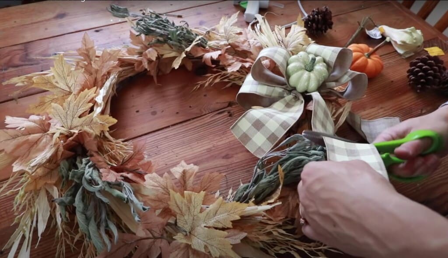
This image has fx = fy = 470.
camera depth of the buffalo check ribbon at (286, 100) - 76 cm
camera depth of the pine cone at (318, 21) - 92 cm
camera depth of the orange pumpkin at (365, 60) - 85 cm
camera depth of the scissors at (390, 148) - 63 cm
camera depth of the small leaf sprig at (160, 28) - 83 cm
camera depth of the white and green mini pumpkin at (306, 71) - 75 cm
